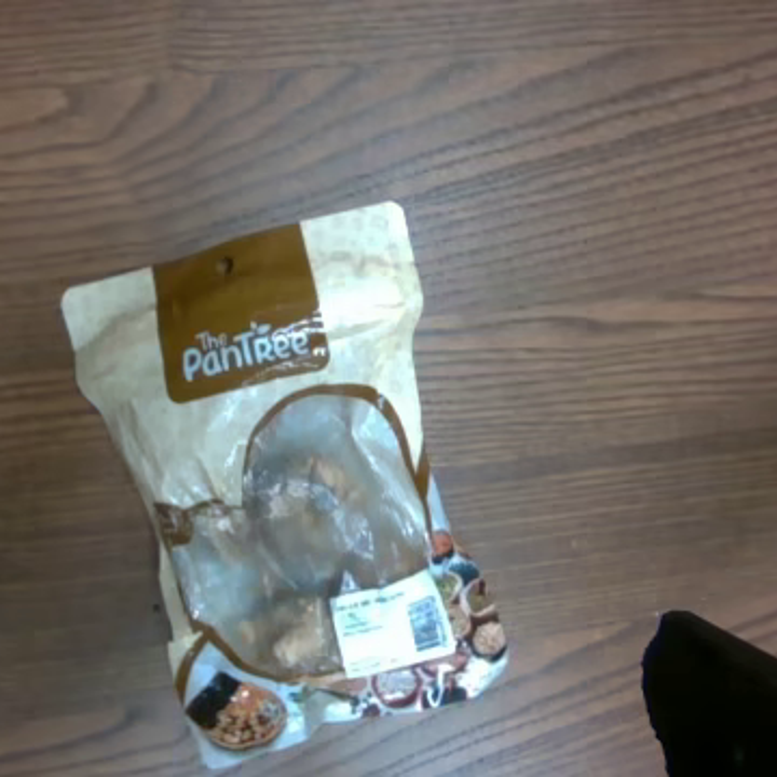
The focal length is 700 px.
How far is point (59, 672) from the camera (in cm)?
32.7
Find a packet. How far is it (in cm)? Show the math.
Pixel: (240, 344)
Edges: (225, 244), (359, 718)
Apparent size = √((359 - 225)² + (718 - 244)²) = 493 px
Actual size ≈ 21.7 cm
Distance = focal length · actual size / apparent size = 700 · 21.7 / 493 = 30.8 cm
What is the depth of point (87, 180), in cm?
31.2
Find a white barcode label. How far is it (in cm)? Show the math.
Pixel: (389, 618)
Edges: (337, 639), (443, 610)
Apparent size = √((443 - 337)² + (639 - 610)²) = 110 px
Actual size ≈ 4.8 cm
Distance = focal length · actual size / apparent size = 700 · 4.8 / 110 = 30.5 cm
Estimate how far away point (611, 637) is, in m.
0.355
